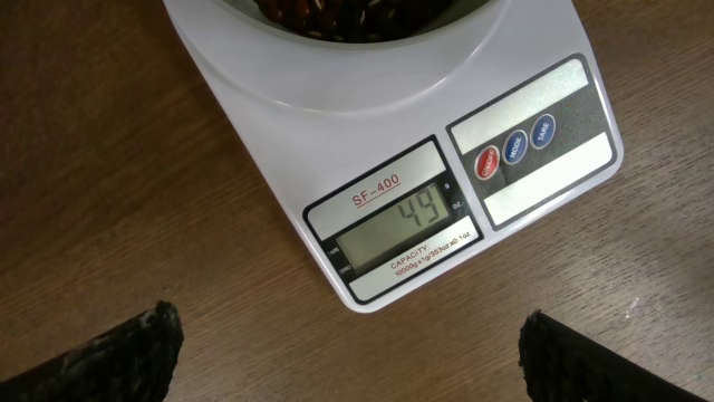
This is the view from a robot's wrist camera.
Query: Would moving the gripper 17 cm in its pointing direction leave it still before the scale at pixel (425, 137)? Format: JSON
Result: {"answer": false}
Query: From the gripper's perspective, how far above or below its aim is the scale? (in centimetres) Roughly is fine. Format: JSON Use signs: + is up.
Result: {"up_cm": 3}
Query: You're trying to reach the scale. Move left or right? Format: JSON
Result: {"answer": "right"}
